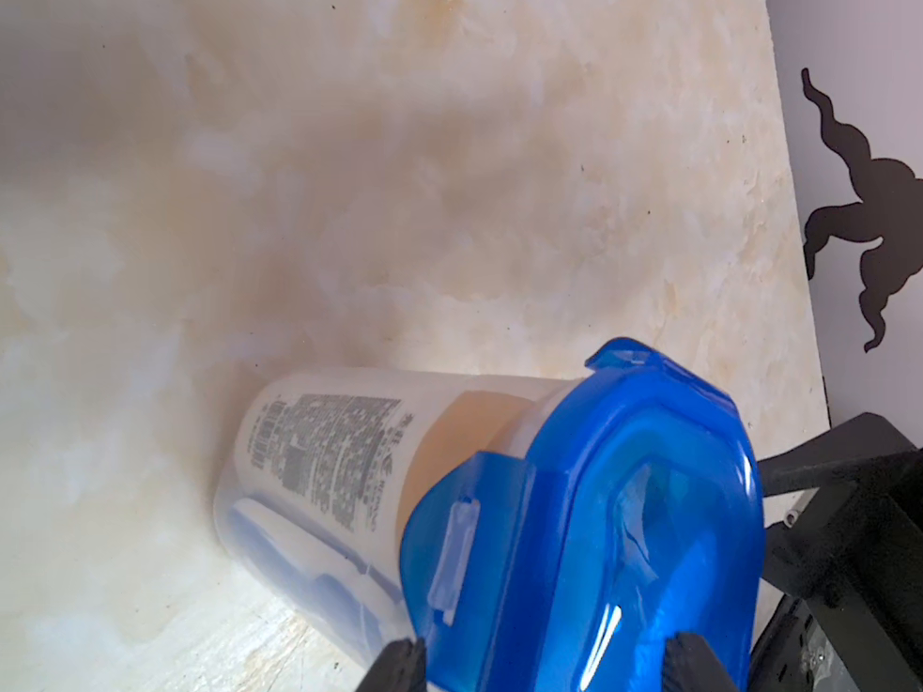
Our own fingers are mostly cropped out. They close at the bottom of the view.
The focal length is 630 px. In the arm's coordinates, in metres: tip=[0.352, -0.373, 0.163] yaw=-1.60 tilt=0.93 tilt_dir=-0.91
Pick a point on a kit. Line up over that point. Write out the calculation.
Kit: pixel (314, 451)
Spot straight below the gripper: (531, 672)
Offset right in the image ≈ 0.005 m (as if seen from straight overhead; perspective puts the point's pixel left of the landing spot)
Offset up in the image ≈ 0.024 m
Image right, in the arm's axes = (cos(yaw), sin(yaw)) = (cos(-1.60), sin(-1.60)) = (-0.029, -1.000)
Image up, in the arm's axes = (-sin(yaw), cos(yaw)) = (1.000, -0.029)
Move = offset right × image right + offset up × image up = 0.005 × (-0.029, -1.000) + 0.024 × (1.000, -0.029) = (0.024, -0.006) m
Goal = tip + move = (0.352, -0.373) + (0.024, -0.006) = (0.376, -0.379) m
Distance to move = √(0.024² + (-0.006)²) = 0.025 m
Lined up already (within 0.02 m)? 0.025 ≥ 0.02, so no
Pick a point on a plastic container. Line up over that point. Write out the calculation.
Plastic container: pixel (314, 568)
Spot straight below the gripper: (531, 672)
Offset right in the image ≈ 0.002 m
Offset up in the image ≈ -0.001 m
Image right, in the arm's axes = (cos(yaw), sin(yaw)) = (cos(-1.60), sin(-1.60)) = (-0.029, -1.000)
Image up, in the arm's axes = (-sin(yaw), cos(yaw)) = (1.000, -0.029)
Move = offset right × image right + offset up × image up = 0.002 × (-0.029, -1.000) + (-0.001) × (1.000, -0.029) = (-0.001, -0.002) m
Goal = tip + move = (0.352, -0.373) + (-0.001, -0.002) = (0.351, -0.375) m
Distance to move = √((-0.001)² + (-0.002)²) = 0.002 m
Lined up already (within 0.02 m)? 0.002 < 0.02, so yes
